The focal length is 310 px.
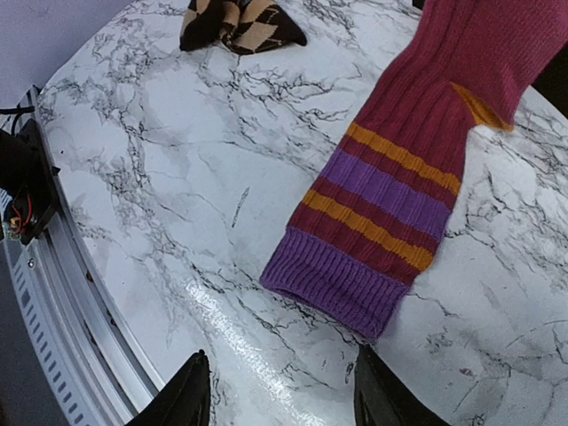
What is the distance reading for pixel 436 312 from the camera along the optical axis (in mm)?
152

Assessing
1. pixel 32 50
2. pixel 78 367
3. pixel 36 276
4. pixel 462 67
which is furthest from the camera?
pixel 32 50

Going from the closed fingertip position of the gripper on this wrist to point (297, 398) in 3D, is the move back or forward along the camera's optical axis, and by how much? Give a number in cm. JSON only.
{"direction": "forward", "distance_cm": 6.2}

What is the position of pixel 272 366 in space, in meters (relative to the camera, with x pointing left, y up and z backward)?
(0.002, -0.091, -0.165)

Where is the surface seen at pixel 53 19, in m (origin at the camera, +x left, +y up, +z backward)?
(0.353, 0.304, -0.327)

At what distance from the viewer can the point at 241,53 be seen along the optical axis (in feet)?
0.817

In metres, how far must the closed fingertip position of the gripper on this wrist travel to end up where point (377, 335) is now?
0.078

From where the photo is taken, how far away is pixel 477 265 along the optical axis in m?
0.153

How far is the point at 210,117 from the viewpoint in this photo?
23.6 cm

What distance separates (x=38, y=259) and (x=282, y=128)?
27.1 cm

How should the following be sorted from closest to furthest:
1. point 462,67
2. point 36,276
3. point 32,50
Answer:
point 462,67 < point 36,276 < point 32,50

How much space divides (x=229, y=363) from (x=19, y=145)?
0.325m

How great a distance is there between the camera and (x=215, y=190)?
0.212 meters

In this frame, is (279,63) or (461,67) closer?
(461,67)

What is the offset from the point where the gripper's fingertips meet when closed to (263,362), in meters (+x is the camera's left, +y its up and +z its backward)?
(0.009, -0.038, -0.074)

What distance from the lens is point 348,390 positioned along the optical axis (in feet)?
0.492

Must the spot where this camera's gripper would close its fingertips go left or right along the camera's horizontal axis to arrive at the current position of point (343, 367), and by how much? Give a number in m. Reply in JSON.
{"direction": "right", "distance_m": 0.036}

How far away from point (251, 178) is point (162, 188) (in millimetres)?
73

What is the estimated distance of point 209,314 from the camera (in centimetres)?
18.5

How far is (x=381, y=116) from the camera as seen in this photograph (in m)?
0.189

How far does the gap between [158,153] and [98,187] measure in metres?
0.070

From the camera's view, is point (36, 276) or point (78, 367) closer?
point (78, 367)

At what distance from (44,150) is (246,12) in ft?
0.941

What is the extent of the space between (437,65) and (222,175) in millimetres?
174

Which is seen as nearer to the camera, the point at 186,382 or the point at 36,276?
the point at 186,382

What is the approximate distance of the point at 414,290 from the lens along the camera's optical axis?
159 millimetres

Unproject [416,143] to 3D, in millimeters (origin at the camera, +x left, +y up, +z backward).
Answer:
(-89, 43, -178)
